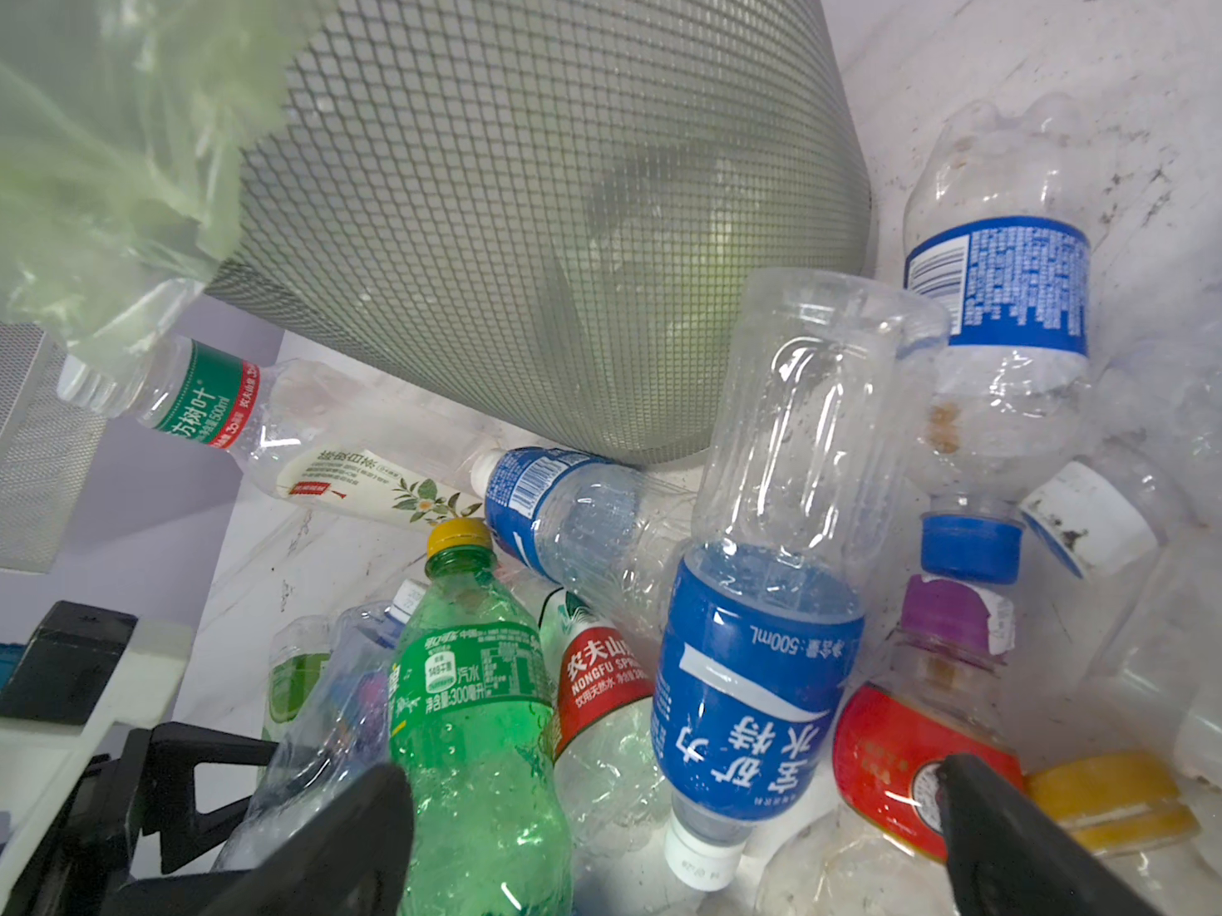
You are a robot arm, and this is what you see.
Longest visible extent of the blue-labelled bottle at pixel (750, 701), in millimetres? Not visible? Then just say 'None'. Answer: 210 millimetres
